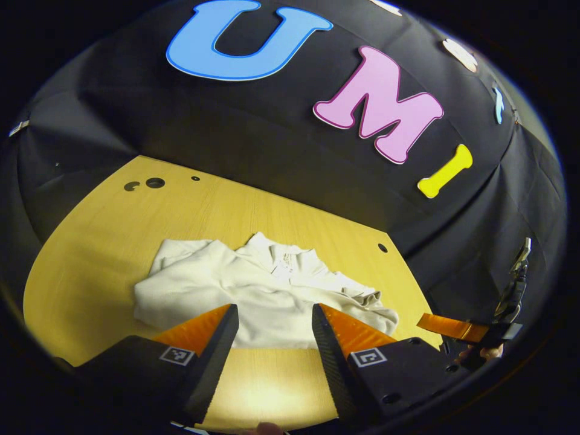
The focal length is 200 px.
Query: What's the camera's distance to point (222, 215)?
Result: Point (222, 215) sits about 46.7 cm away.
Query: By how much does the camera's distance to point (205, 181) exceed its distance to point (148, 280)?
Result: Roughly 32.1 cm farther from the camera.
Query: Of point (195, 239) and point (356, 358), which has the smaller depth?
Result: Point (356, 358) is in front.
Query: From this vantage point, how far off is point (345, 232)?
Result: 67.5 cm or so.
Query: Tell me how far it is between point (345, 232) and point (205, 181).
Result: About 51.7 cm.
